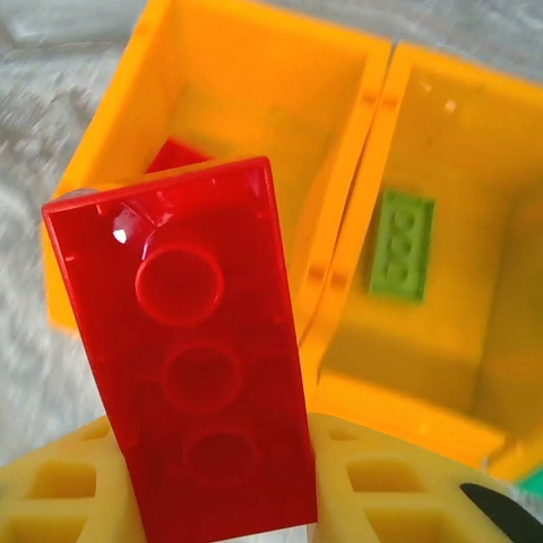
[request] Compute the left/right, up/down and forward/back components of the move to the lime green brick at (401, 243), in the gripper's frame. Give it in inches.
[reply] Right by 4.1 inches, down by 0.9 inches and forward by 6.7 inches.
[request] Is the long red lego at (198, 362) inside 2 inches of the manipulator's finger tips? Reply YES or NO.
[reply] YES.
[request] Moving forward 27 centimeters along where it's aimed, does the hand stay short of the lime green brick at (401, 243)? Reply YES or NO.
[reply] NO.
